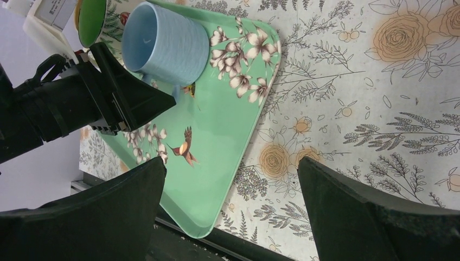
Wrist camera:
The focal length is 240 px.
Q1. Tell me the along-axis distance from the gripper's tips to the tray at pixel [211, 119].
A1. 5.9 inches along the approach axis.

Q2. What is the distance that the fingertips are from the light blue mug at pixel [165, 41]?
A2. Estimated at 8.2 inches.

Q3. From the wrist camera, does the tray at pixel [211, 119] show up left or right of the gripper?
A3. Left, no doubt.

